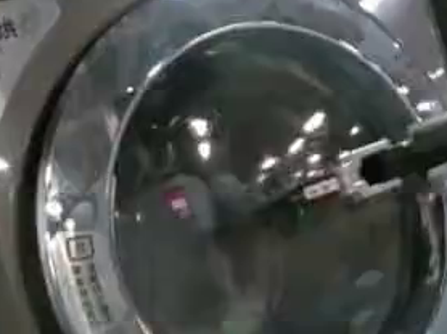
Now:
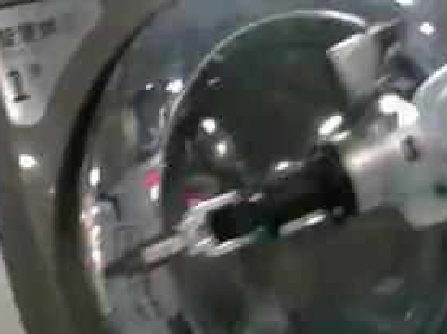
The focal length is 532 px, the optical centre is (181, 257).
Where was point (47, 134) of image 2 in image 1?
[8, 135]
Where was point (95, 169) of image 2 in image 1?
[53, 173]
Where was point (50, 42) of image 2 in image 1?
[8, 43]
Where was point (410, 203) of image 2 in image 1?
moved
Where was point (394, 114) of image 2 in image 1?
moved
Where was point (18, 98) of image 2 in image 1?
out of view
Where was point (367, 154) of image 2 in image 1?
moved
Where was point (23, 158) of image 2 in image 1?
out of view
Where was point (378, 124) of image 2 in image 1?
moved
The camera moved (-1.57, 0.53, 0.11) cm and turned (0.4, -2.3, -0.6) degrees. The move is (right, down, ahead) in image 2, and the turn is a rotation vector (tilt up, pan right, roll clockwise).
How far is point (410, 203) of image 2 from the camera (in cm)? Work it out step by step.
In image 1: it moved, so can't triangulate
Estimated depth ≈ 41.2 cm
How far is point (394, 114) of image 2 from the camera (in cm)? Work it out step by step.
In image 1: it moved, so can't triangulate
Estimated depth ≈ 40.2 cm
